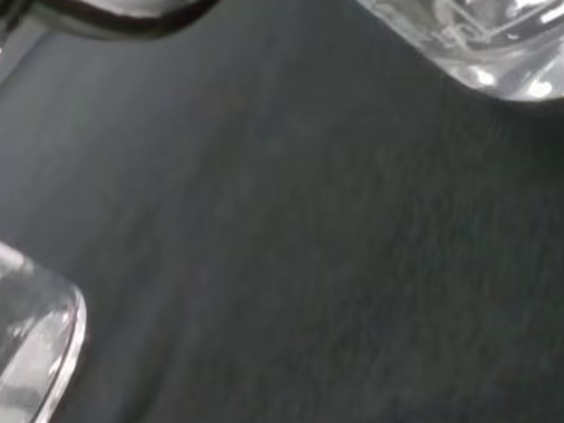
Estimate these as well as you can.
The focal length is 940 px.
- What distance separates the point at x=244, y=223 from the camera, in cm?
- 20.5 cm
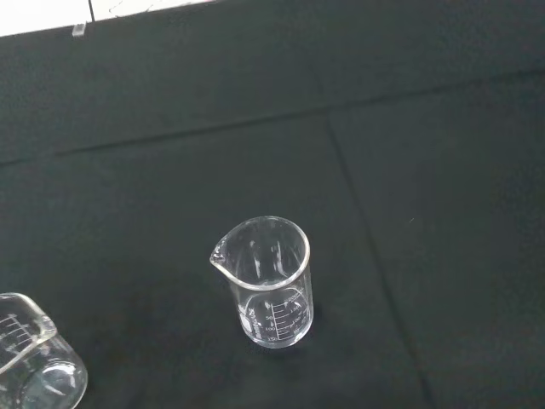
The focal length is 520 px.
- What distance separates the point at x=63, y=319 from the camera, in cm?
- 47.7 cm
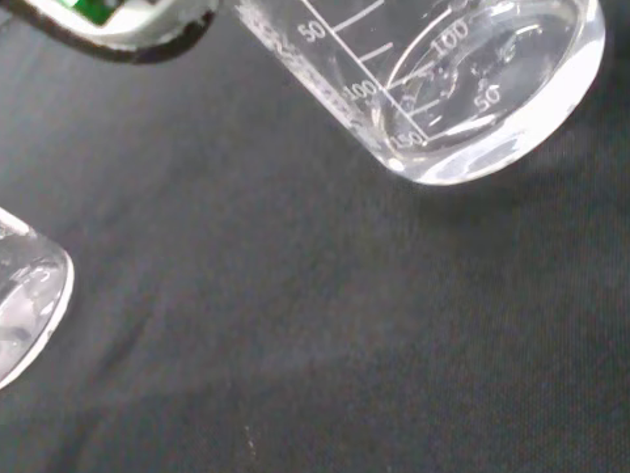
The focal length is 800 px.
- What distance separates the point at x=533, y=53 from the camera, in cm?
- 16.2 cm
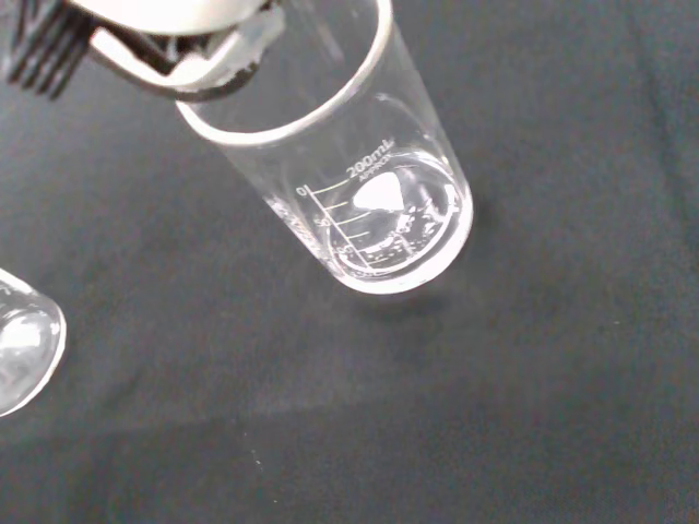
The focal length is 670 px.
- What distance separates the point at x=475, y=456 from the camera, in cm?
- 20.9 cm
